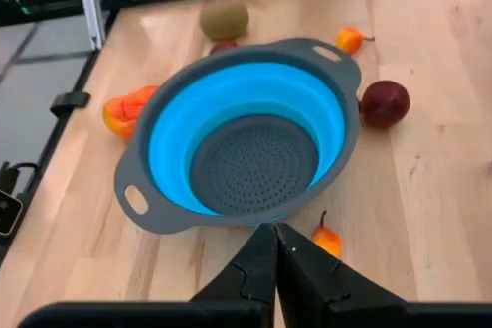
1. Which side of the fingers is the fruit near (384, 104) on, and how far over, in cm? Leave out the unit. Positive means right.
13.2
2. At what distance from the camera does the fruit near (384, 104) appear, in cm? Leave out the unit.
32.2
